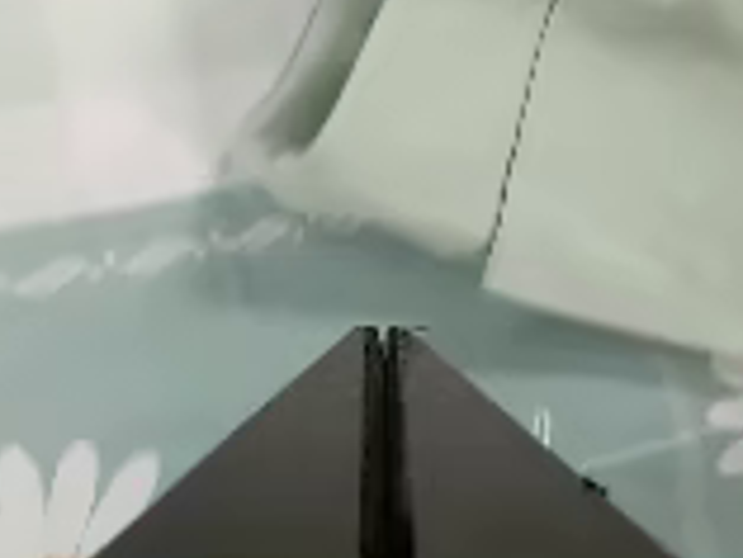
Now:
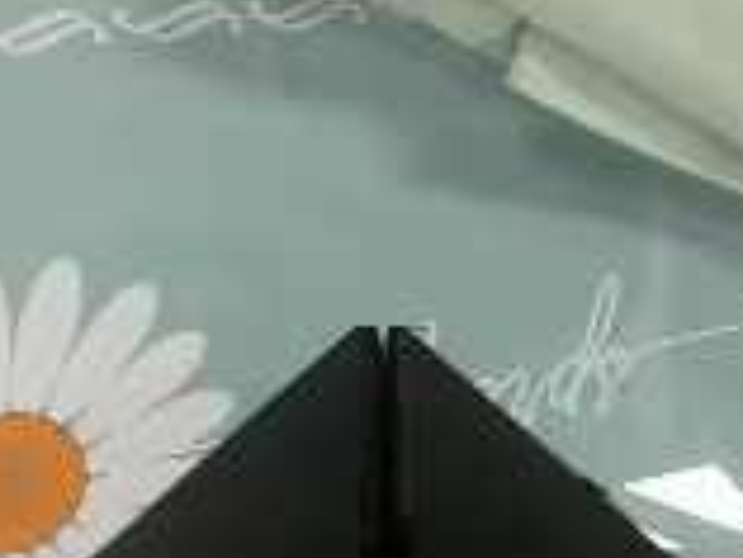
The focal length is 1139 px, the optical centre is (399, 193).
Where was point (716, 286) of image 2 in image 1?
[641, 409]
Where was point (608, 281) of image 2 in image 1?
[540, 414]
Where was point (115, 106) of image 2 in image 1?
[112, 318]
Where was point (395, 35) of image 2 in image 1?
[331, 236]
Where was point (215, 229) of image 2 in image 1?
[199, 405]
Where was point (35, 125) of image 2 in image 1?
[52, 340]
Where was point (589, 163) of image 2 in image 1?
[510, 318]
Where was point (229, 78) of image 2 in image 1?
[200, 286]
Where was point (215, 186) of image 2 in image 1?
[196, 371]
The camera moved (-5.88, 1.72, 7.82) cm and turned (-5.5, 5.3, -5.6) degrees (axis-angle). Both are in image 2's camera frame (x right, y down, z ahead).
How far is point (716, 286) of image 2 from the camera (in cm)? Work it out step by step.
Same point in image 1: (641, 409)
Lens distortion: small
Corrected for the turn = (641, 409) rotated by (5.5, -5.3, 5.6) degrees = (514, 312)
Disparity in x = 514 - 716 = -202 px
Pixels from centre = 514 - 399 = 115 px
Depth = (focal length * move right - pixels from centre * move ahead) / disparity = (1139 * (-5.88) - 115 * 7.82) / (-202) = (-6697.32 - 899.3) / (-202) = -7596.62 / (-202) = 37.6 cm
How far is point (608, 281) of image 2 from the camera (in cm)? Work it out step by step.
Same point in image 1: (540, 414)
Lens distortion: small
Corrected for the turn = (540, 414) rotated by (5.5, -5.3, 5.6) degrees = (416, 309)
Disparity in x = 416 - 608 = -192 px
Pixels from centre = 416 - 399 = 17 px
Depth = (focal length * move right - pixels from centre * move ahead) / disparity = (1139 * (-5.88) - 17 * 7.82) / (-192) = (-6697.32 - 132.94) / (-192) = -6830.26 / (-192) = 35.6 cm
